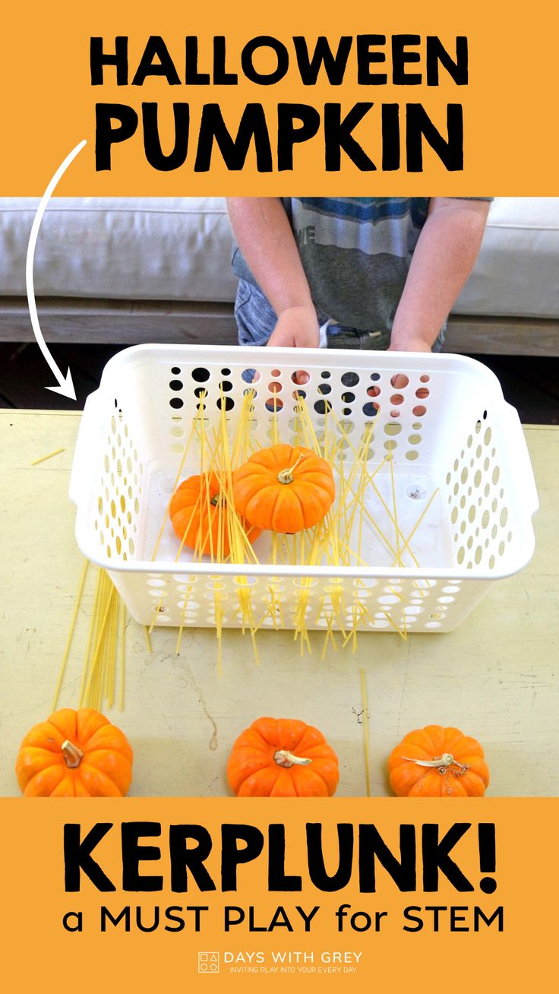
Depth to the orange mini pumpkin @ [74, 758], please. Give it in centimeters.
Approx. 80.7 centimeters
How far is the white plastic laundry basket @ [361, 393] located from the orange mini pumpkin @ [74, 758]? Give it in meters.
Approx. 0.402 meters
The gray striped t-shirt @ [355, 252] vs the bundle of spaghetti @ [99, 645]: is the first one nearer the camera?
No
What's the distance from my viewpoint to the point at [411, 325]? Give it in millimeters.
Approx. 1023 millimeters
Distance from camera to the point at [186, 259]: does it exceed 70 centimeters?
Yes
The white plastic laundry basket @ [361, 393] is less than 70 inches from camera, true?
Yes
